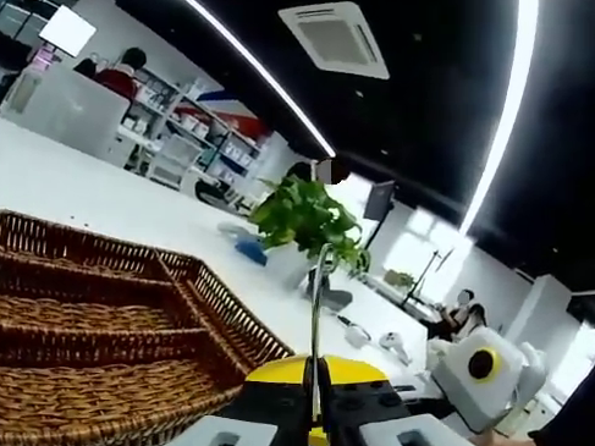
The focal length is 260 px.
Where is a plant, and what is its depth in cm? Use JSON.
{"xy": [299, 214], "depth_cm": 70.4}
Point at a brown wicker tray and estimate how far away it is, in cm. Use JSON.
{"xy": [102, 342], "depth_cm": 15.2}
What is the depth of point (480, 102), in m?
1.965
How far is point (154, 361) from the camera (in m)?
0.207
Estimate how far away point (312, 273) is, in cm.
80.4
